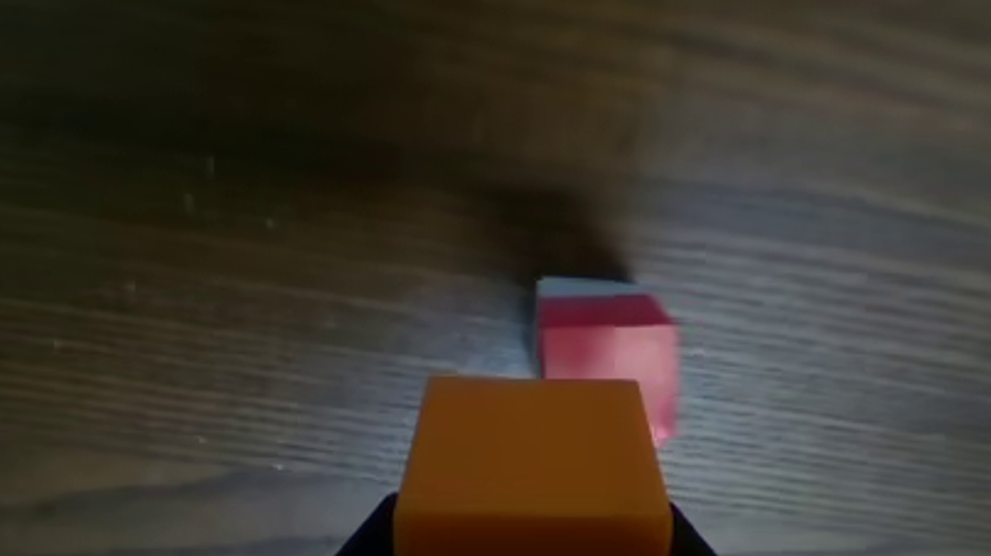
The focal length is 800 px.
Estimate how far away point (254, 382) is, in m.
0.205
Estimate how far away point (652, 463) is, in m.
0.081
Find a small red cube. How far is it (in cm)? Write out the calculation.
Pixel: (608, 355)
Edge pixels: (536, 357), (676, 363)
Size in pixels = sqrt((676 - 536)^2 + (363 - 357)^2) = 140 px
Actual size: about 2.7 cm
Depth = focal length * actual size / size in pixels = 800 * 2.7 / 140 = 15.4 cm
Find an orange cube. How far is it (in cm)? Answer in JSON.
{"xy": [532, 510], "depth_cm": 7.4}
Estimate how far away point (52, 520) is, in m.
0.209
